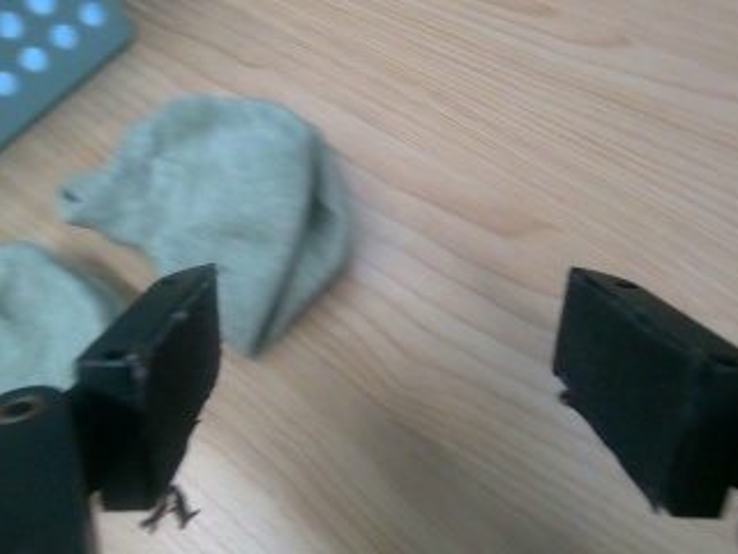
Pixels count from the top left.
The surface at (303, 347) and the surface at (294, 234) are 0.036 meters apart.
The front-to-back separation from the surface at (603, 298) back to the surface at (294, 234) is 0.068 meters.
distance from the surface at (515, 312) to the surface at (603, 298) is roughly 0.077 meters
